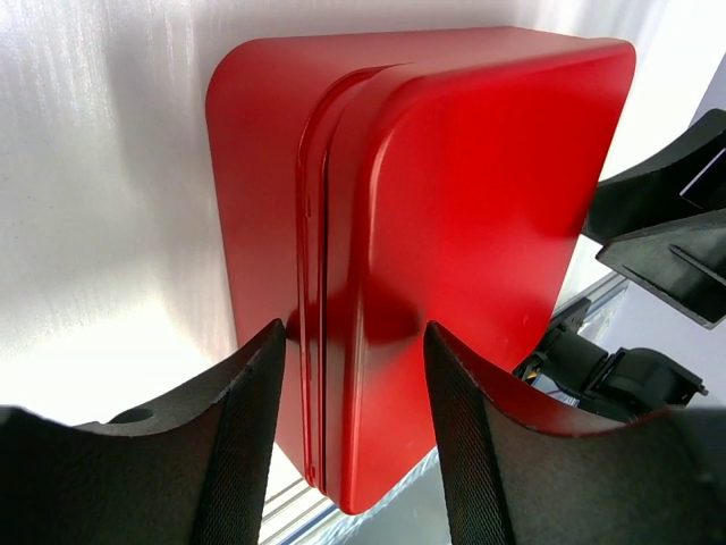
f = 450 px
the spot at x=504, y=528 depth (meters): 0.071
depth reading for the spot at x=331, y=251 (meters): 0.117
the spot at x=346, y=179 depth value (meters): 0.104
